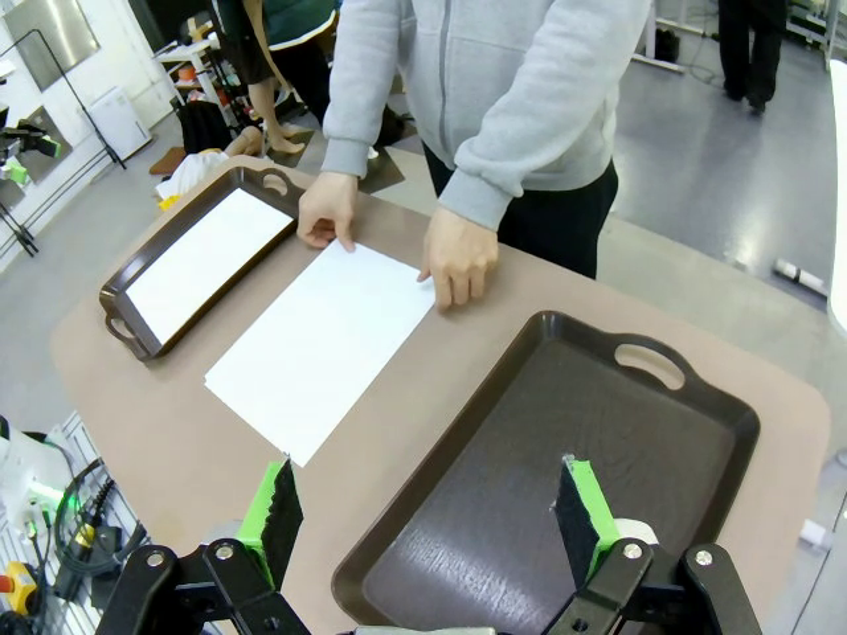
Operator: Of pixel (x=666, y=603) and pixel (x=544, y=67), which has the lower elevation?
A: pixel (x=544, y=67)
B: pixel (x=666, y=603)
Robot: A
